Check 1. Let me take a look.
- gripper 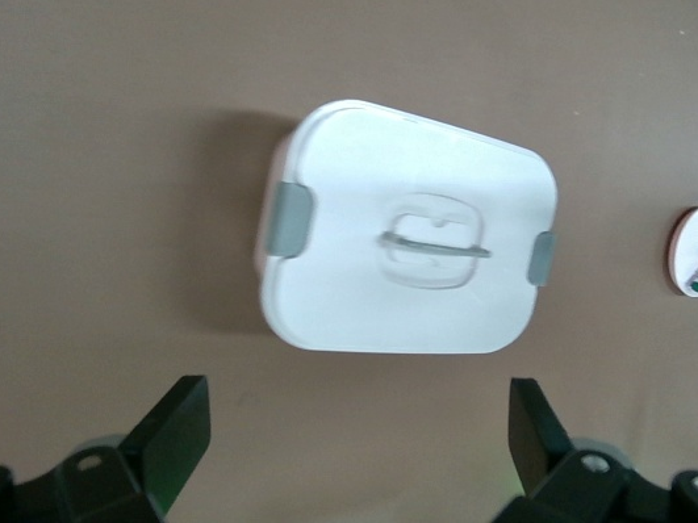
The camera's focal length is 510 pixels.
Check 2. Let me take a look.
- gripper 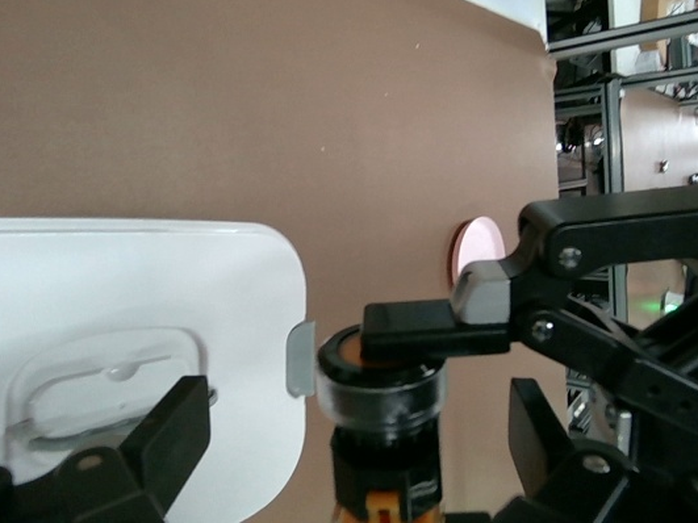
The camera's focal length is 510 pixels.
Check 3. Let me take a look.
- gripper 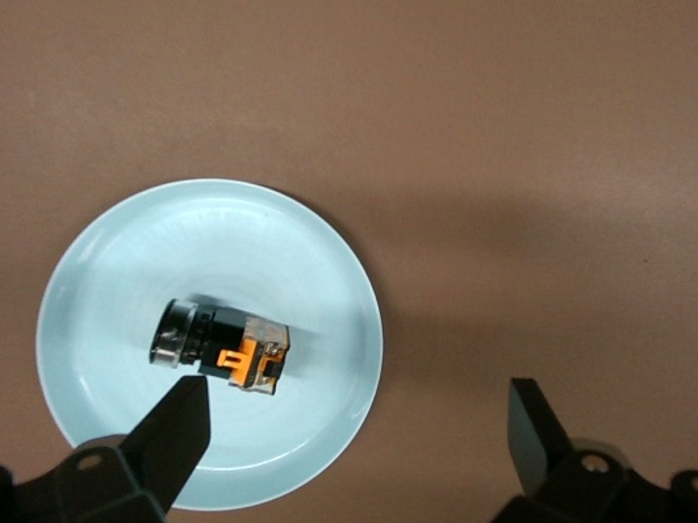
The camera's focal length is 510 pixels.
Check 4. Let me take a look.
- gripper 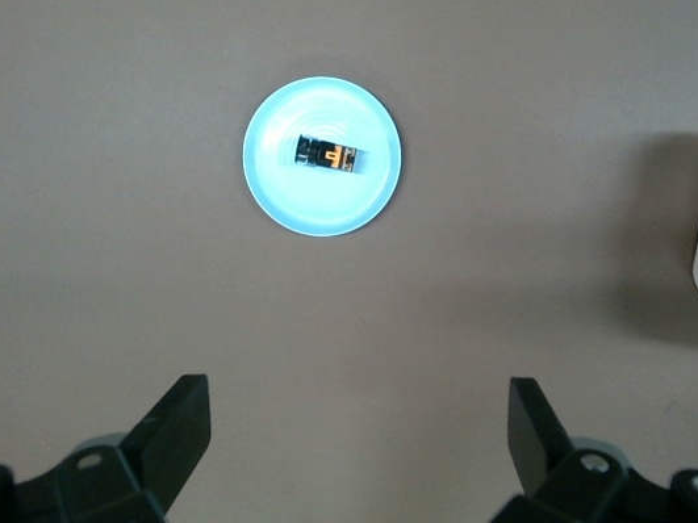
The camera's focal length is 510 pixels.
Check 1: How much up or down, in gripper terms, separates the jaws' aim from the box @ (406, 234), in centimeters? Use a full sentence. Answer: Aligning the fingers with the box @ (406, 234), as seen in the wrist camera, takes a vertical move of 1.1cm up.
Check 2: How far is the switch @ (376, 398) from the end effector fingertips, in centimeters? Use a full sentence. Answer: From the end effector fingertips to the switch @ (376, 398) it is 1.3cm.
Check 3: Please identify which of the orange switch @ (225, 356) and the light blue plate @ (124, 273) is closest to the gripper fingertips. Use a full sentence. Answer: Considering the orange switch @ (225, 356) and the light blue plate @ (124, 273), the one nearest the gripper tips turns out to be the orange switch.
